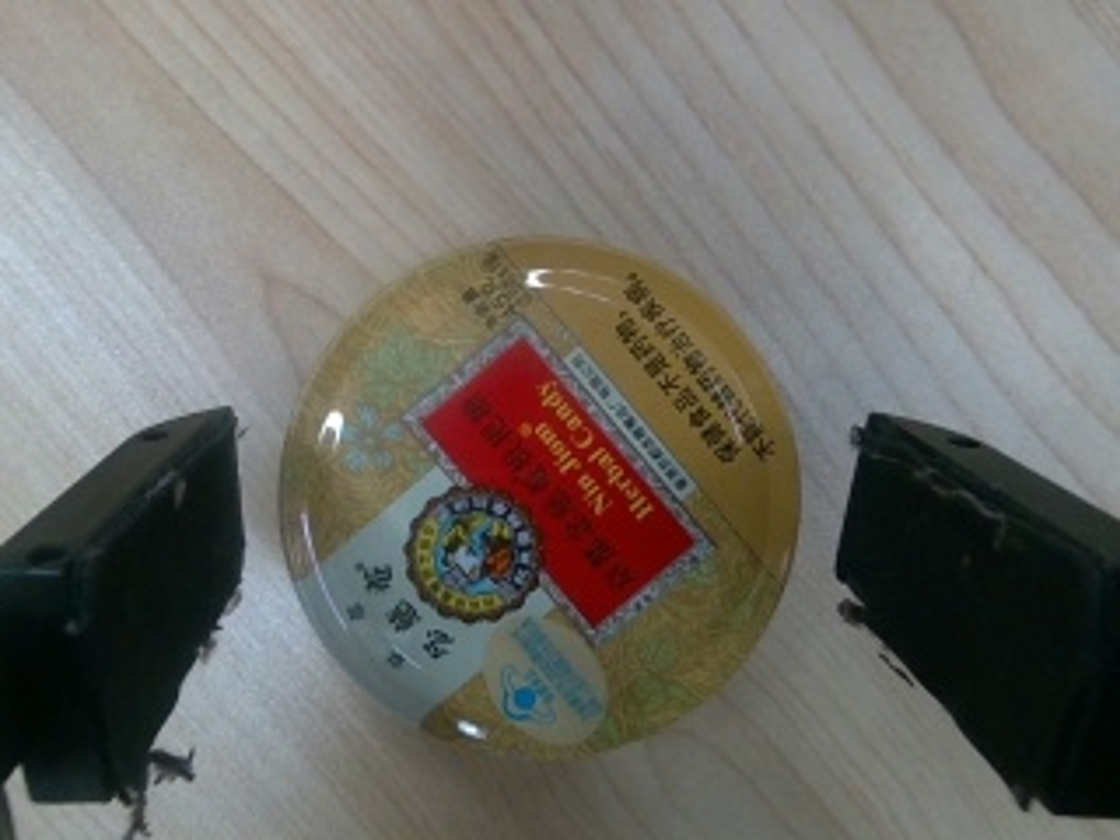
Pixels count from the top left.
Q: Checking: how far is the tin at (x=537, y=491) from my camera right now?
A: The depth is 10.1 centimetres.
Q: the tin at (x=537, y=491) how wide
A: It's about 6.9 centimetres across.
